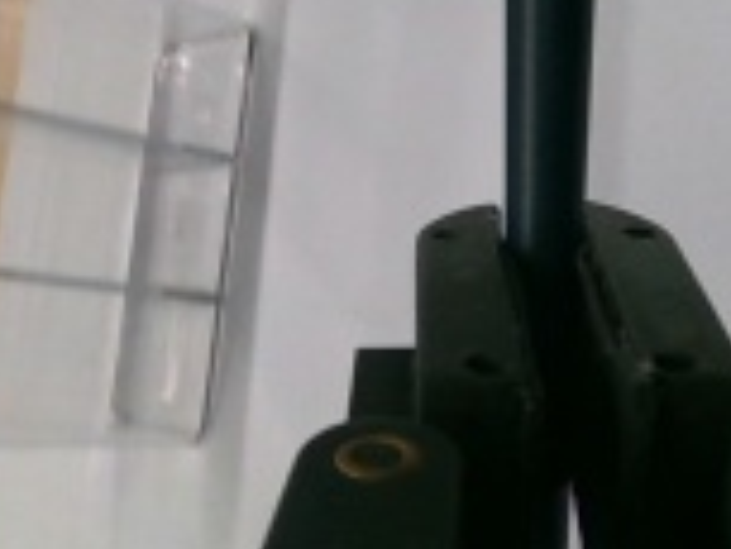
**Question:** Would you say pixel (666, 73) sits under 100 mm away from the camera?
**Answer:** No

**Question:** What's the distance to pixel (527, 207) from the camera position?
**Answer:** 86 mm

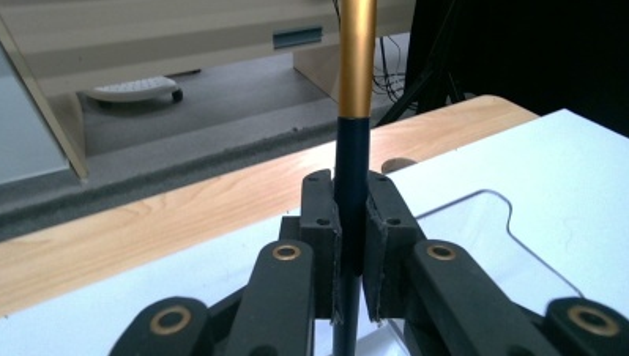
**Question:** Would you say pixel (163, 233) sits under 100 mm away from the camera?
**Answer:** No

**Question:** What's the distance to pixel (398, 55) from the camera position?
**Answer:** 1812 mm

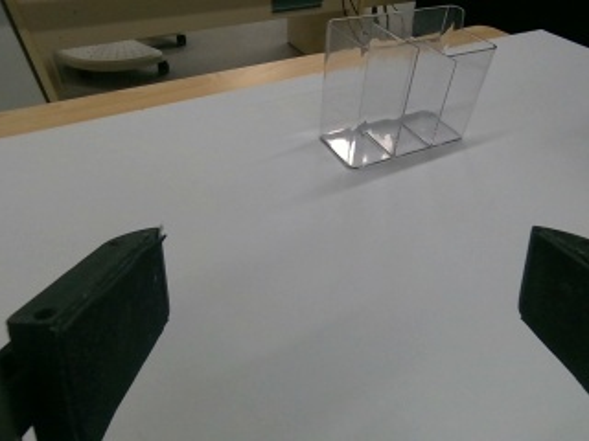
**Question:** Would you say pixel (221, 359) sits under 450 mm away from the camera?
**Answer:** Yes

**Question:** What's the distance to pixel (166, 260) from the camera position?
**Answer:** 255 mm

